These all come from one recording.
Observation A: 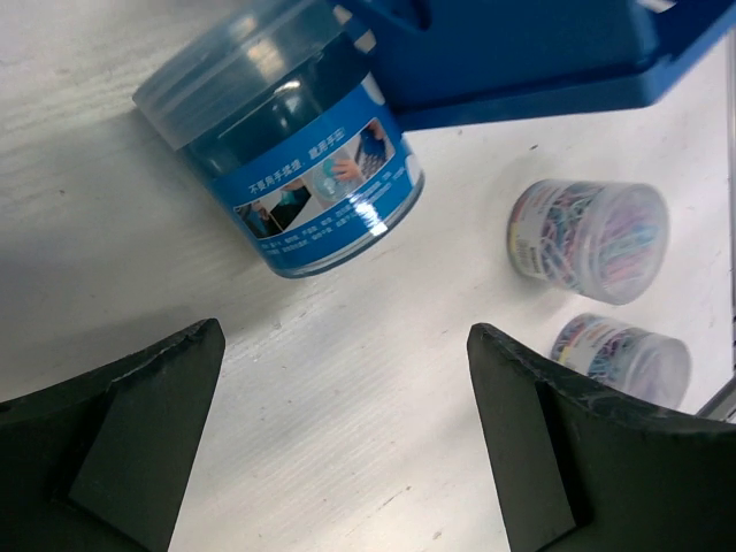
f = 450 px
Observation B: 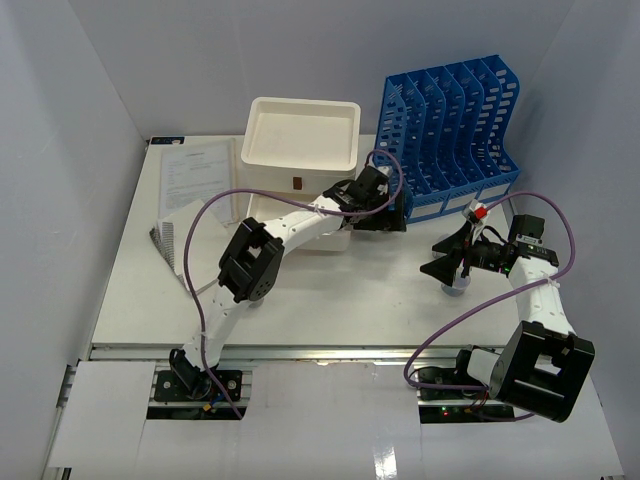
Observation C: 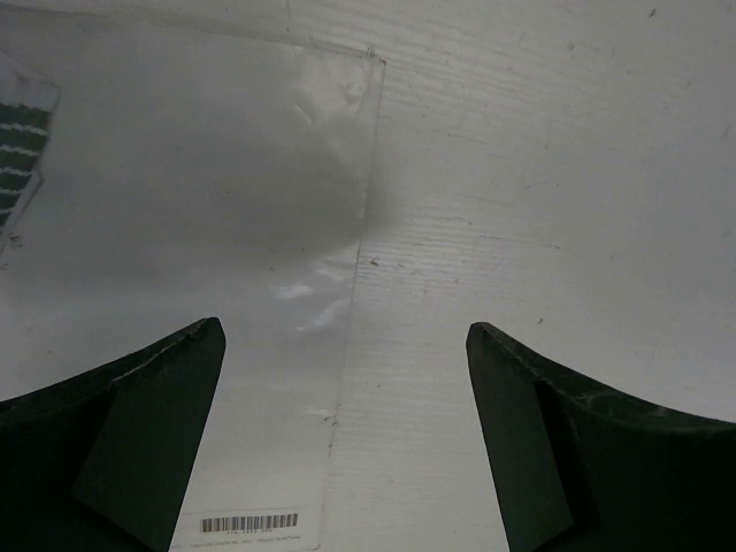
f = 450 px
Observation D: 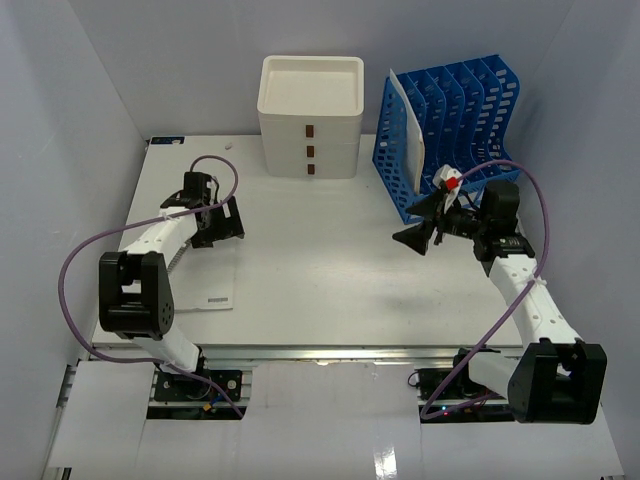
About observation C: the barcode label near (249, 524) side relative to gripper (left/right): left
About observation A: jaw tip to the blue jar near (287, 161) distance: 5.8 centimetres
